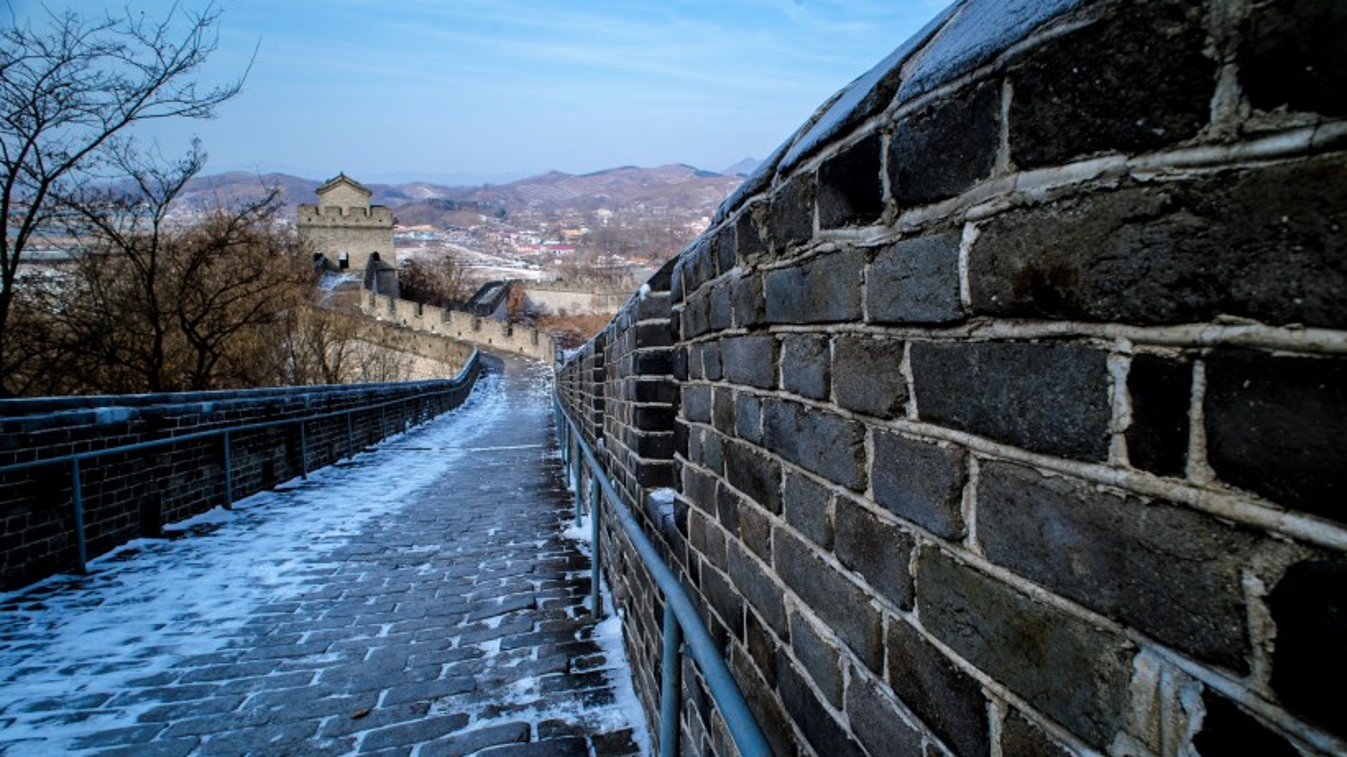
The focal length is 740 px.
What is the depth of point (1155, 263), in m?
2.569
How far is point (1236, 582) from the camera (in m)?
2.538
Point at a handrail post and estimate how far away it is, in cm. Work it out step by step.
Location: (593, 549)
Edge pixels: (592, 473), (595, 618)
Apparent span = √((595 - 592)² + (618 - 473)²) = 145 px
True span ≈ 87.0 cm
Distance = focal length · true span / apparent span = 740 · 87.0 / 145 = 444.0 cm
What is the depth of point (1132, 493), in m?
2.583
